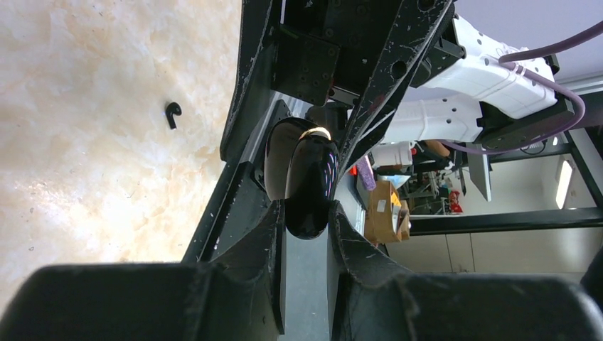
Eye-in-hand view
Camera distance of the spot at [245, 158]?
49.4 centimeters
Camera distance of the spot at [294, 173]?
13.1 centimeters
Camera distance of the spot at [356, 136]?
16.9 centimeters
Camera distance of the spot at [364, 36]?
18.2 centimeters
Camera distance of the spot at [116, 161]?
29.5 centimeters
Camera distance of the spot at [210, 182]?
40.8 centimeters
